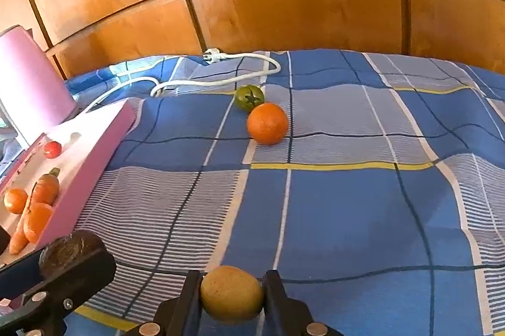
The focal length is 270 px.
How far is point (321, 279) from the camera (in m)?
0.15
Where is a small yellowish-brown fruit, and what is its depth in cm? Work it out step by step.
Location: (231, 293)
Edge pixels: (223, 323), (239, 268)
Size in pixels = √((239 - 223)² + (323 - 268)²) = 57 px
Actual size ≈ 2.3 cm
Distance from the camera = focal length × actual size / size in pixels = 270 × 2.3 / 57 = 10.9 cm
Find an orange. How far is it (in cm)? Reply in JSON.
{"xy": [267, 123], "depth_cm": 23.3}
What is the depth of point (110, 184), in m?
0.26
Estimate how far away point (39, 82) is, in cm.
35.8
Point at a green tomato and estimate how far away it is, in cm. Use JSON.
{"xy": [248, 97], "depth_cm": 28.4}
